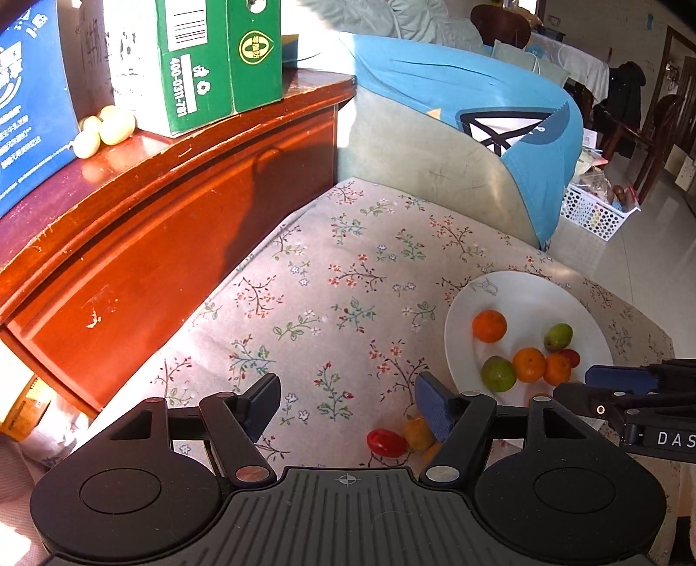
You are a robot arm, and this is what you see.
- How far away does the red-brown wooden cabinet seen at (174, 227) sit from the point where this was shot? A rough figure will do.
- approximately 25 centimeters
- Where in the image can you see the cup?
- not visible
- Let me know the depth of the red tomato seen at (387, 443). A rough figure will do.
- approximately 22 centimeters
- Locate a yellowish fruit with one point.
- (417, 432)
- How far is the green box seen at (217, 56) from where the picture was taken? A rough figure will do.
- approximately 17 centimeters
